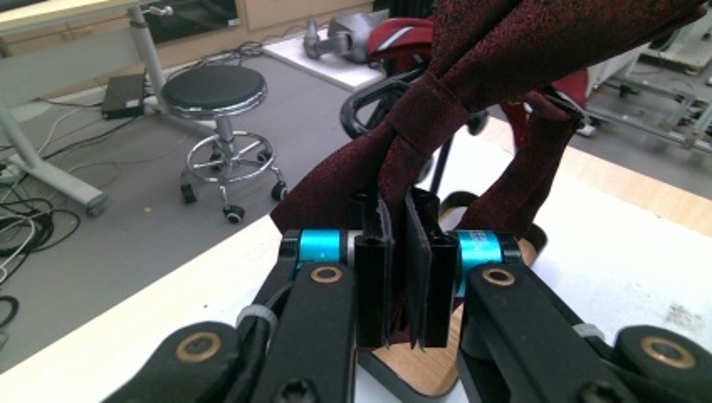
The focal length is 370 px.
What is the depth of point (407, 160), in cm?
9.5
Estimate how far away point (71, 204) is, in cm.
130.3
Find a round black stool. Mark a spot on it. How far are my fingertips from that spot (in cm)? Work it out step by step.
Where the fingertips would meet: at (387, 225), depth ~ 11.4 cm
Round black stool: at (214, 93), depth ~ 108.3 cm
Forward = object depth - fingertip depth = 108.3 - 11.4 = 96.9 cm
Right of the fingertips ~ -43.3 cm
Down from the fingertips ~ -33.0 cm
Total distance = sqrt(forward**2 + right**2 + down**2) = sqrt(96.9**2 + (-43.3)**2 + (-33.0)**2) = 111.1 cm
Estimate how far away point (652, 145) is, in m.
1.74
